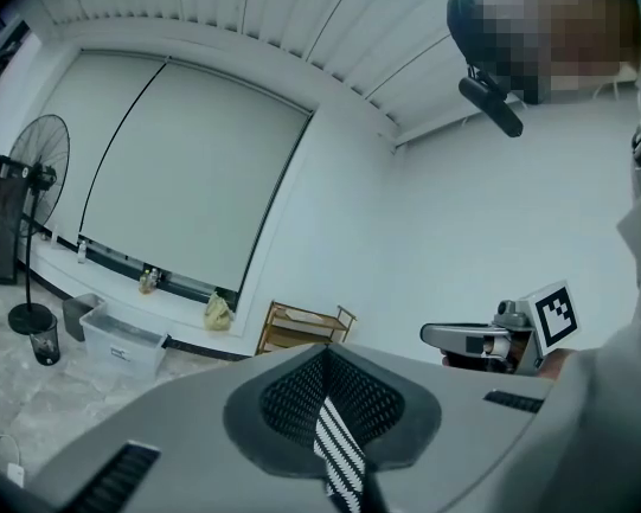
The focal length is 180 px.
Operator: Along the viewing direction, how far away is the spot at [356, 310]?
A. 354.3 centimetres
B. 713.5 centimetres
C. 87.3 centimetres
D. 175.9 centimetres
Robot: D
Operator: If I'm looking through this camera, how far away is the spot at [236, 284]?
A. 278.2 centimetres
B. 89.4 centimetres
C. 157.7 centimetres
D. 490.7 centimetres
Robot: C
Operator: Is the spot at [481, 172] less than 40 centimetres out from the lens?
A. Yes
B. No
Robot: B
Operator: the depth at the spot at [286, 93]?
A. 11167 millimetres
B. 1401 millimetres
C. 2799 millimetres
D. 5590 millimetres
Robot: B
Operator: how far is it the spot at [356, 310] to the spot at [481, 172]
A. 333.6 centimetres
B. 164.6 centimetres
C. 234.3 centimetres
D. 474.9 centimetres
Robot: B
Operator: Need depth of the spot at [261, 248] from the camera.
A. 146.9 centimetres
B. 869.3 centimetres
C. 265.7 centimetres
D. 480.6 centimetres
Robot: A
